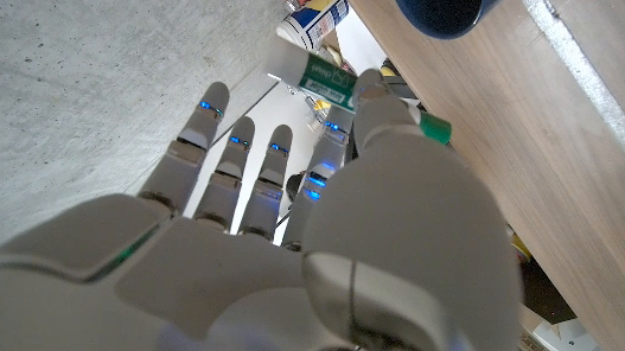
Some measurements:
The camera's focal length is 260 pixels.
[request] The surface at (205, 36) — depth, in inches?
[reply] 31.2 inches
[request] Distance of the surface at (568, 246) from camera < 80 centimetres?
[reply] yes
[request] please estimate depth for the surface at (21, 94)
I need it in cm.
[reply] 46.8 centimetres
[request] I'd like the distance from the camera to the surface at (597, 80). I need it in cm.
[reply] 24.3 centimetres
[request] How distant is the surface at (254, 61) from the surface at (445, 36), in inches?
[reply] 50.5 inches
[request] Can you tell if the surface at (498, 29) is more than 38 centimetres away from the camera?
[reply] no
